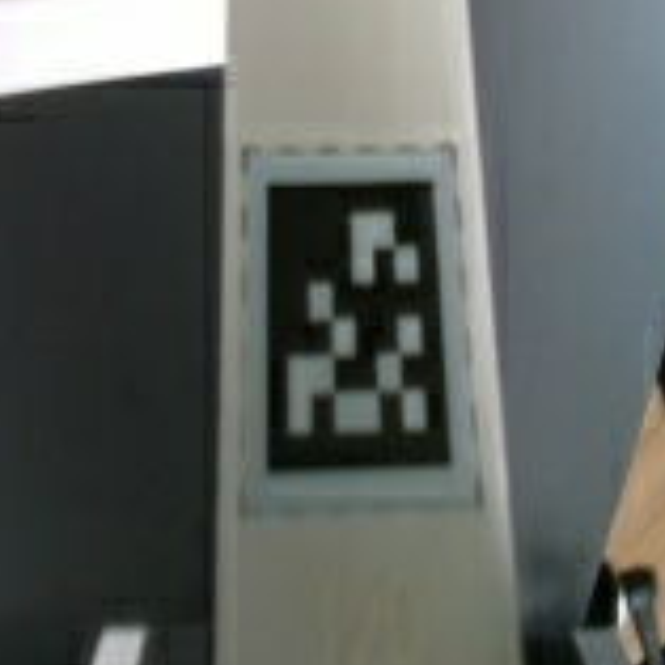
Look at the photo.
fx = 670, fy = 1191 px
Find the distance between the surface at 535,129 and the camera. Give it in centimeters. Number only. 32.6
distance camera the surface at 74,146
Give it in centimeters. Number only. 27.2
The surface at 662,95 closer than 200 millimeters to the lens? no
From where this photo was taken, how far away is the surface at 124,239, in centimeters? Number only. 29.6
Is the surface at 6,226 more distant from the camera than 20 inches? no
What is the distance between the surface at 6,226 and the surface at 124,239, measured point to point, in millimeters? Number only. 48
